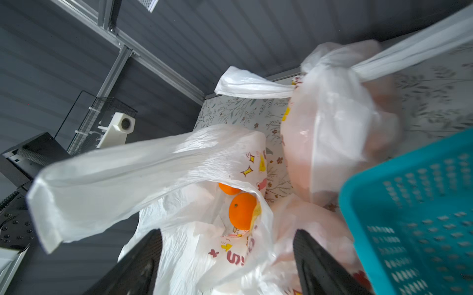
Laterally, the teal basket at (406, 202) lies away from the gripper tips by 22.8 centimeters to the right.
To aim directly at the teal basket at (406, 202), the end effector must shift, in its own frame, down.
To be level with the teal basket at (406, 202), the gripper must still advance 10.0 centimeters.
